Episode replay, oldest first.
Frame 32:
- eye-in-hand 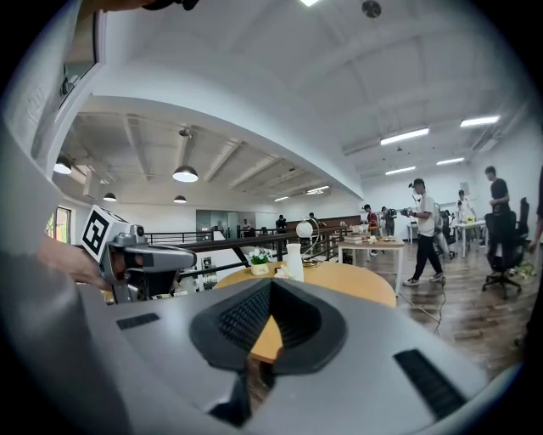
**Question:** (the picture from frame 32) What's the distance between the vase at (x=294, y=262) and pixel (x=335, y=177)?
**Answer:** About 2.65 metres, straight-line.

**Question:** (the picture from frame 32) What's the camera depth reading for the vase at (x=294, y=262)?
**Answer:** It's roughly 0.59 metres from the lens.

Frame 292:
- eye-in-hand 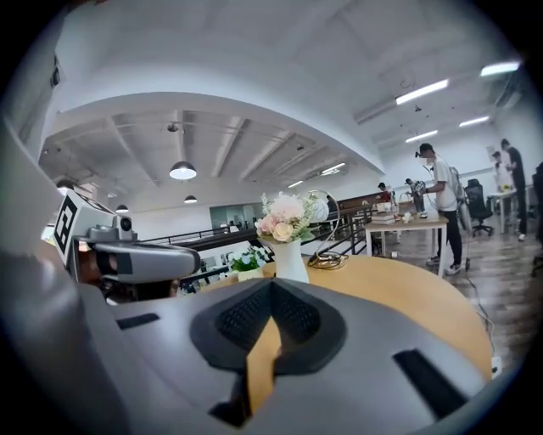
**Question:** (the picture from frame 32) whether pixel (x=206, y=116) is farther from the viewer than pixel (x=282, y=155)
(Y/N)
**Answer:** N

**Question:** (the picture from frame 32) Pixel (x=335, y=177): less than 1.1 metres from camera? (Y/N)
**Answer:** N

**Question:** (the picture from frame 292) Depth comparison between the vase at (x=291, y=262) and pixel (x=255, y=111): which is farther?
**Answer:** My answer is pixel (x=255, y=111).

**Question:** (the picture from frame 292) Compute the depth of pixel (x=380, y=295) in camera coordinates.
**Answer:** Its depth is about 0.28 metres.

